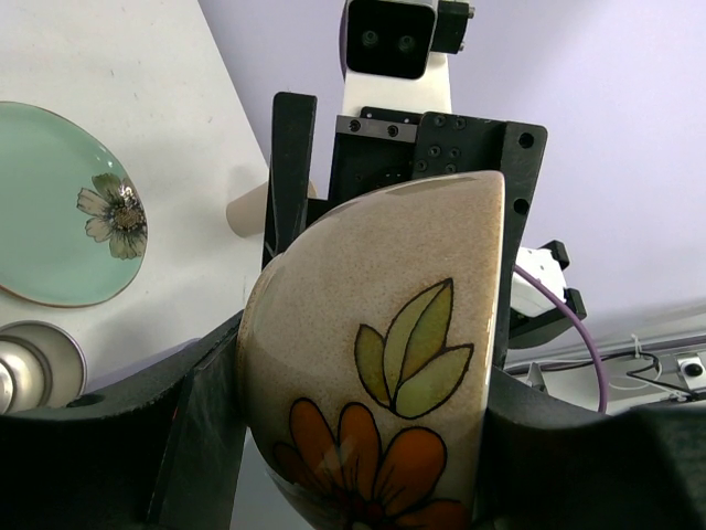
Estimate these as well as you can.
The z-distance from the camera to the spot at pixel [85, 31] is 52.2 cm.
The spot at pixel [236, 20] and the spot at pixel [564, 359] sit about 89.7 cm from each other.
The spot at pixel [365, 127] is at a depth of 22.4 cm.
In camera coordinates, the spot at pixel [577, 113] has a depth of 72.8 cm.
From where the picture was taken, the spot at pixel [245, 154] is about 78.6 cm away.
